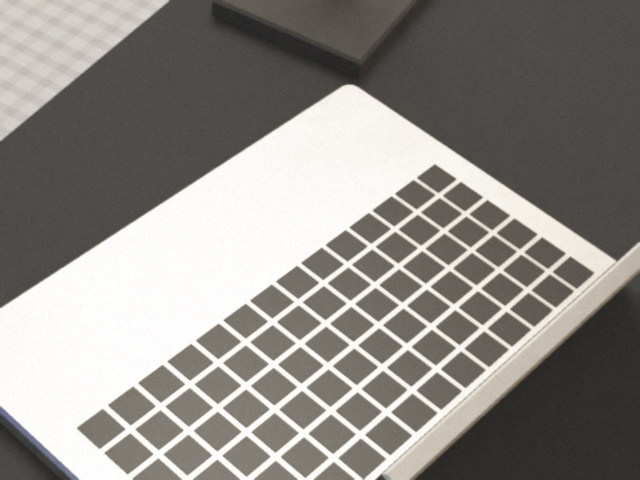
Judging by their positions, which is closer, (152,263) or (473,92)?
(152,263)

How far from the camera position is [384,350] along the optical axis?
2.276ft

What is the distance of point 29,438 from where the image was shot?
0.641 m

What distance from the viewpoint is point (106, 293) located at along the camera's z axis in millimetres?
702

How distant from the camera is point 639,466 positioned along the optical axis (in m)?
0.677

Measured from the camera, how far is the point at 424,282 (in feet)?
2.389

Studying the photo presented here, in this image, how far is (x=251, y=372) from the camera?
26.63 inches

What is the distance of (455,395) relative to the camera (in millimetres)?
679

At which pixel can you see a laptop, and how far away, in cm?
[299, 313], 70.5 cm

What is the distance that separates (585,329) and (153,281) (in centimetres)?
22.7

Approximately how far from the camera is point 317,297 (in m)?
0.713

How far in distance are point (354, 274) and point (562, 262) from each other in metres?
0.114

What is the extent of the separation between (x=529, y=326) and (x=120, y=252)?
214 mm

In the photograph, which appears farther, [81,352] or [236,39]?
[236,39]

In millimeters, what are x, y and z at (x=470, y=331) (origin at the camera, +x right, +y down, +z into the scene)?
(76, 46, 708)

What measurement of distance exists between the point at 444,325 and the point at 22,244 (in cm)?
22.5

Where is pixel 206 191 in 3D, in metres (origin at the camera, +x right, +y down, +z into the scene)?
(-0.062, -0.026, 0.758)

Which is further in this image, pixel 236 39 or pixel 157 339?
pixel 236 39
